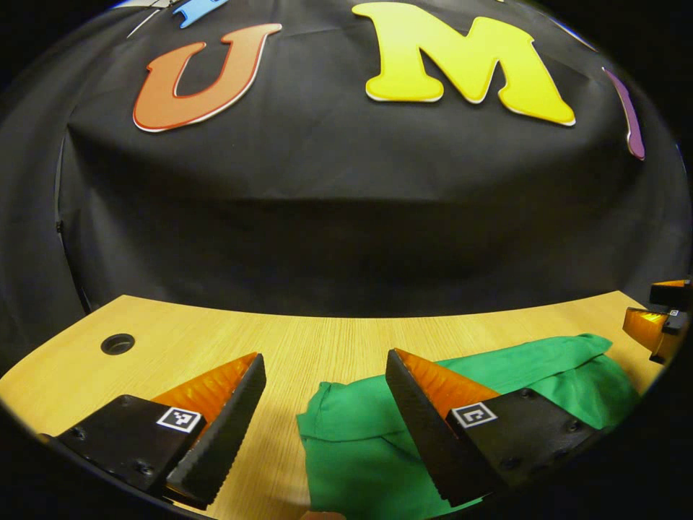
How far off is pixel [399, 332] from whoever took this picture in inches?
10.5 inches.
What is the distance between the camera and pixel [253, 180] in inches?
10.0 inches.
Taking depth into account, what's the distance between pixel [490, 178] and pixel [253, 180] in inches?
12.4 inches.
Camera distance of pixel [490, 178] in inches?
10.1 inches.
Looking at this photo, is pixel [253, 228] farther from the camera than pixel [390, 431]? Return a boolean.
True
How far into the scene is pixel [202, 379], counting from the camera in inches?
3.5 inches.
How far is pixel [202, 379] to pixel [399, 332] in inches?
9.0 inches.
